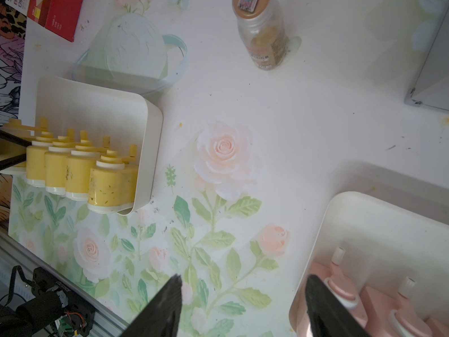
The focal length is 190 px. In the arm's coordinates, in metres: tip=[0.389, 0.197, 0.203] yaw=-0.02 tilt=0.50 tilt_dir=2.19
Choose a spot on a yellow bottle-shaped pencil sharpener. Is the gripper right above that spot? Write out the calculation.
Yellow bottle-shaped pencil sharpener: at (114, 176)
Spot straight below the gripper: (285, 203)
Offset right in the image ~ -0.238 m
Offset up in the image ~ 0.035 m
Image right, in the arm's axes = (cos(yaw), sin(yaw)) = (cos(-0.02), sin(-0.02)) = (1.000, -0.020)
Image up, in the arm's axes = (-sin(yaw), cos(yaw)) = (0.020, 1.000)
Move = offset right * image right + offset up * image up = -0.238 * (1.000, -0.020) + 0.035 * (0.020, 1.000) = (-0.237, 0.040) m
New position = tip + move = (0.389, 0.197) + (-0.237, 0.040) = (0.152, 0.237) m
Distance to move = sqrt((-0.237)**2 + 0.040**2) = 0.240 m
Lined up (within 0.02 m)? 0.240 >= 0.02, so no
